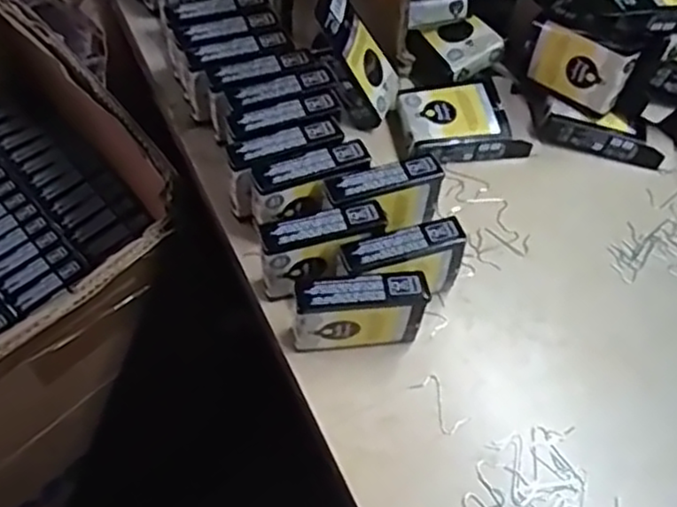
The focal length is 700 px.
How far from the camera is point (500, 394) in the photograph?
0.404 metres

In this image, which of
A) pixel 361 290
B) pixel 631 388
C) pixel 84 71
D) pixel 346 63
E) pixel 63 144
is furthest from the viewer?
pixel 63 144

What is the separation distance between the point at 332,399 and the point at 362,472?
0.146ft

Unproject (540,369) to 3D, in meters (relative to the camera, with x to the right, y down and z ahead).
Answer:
(0.120, 0.069, 0.414)

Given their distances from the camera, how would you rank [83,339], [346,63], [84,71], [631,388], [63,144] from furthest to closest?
[63,144] > [84,71] > [83,339] > [346,63] > [631,388]

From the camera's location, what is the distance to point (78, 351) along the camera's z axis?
528mm

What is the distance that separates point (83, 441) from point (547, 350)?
435 millimetres

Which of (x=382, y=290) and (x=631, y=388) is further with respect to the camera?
(x=631, y=388)

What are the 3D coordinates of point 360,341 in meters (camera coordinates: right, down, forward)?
(0.013, 0.051, 0.403)

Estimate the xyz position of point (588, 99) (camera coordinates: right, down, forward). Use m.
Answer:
(0.174, -0.107, 0.484)

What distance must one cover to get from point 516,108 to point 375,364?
0.228 metres

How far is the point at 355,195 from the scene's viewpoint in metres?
0.409

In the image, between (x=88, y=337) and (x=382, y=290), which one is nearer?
(x=382, y=290)

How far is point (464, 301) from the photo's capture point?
0.437m

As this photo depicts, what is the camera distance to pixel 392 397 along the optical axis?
404 mm

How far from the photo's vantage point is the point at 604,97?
1.560ft

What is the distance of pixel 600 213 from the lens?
480 millimetres

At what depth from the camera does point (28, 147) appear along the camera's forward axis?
0.693 metres

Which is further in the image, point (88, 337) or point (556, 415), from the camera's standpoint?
point (88, 337)

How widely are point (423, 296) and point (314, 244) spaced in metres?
0.068

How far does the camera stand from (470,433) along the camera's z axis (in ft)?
1.289

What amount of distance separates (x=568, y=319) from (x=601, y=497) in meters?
0.107

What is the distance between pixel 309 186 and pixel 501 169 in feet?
0.509
